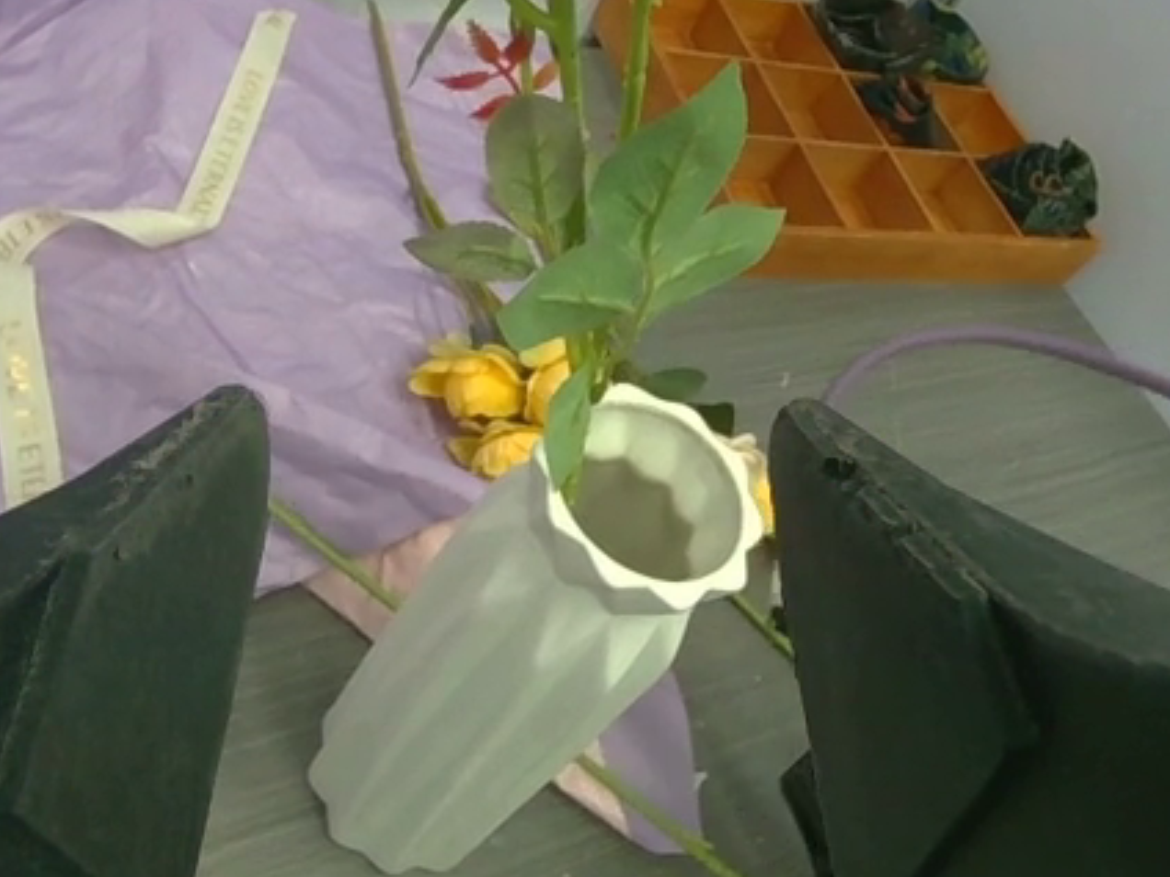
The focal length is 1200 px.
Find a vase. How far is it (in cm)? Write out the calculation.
Position in the image: (536, 632)
Edge pixels: (441, 553), (611, 722)
Apparent size = sqrt((611 - 441)**2 + (722 - 553)**2) = 240 px
Actual size ~ 7.2 cm
Distance = focal length * actual size / apparent size = 1200 * 7.2 / 240 = 36.0 cm
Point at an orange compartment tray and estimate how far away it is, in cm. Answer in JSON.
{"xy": [895, 208], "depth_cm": 86.1}
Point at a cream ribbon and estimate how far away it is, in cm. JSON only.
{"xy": [155, 227], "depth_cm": 62.2}
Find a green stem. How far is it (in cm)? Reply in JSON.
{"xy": [674, 828], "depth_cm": 52.7}
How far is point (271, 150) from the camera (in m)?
0.69
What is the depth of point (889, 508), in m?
0.10
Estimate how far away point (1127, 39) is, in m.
0.91
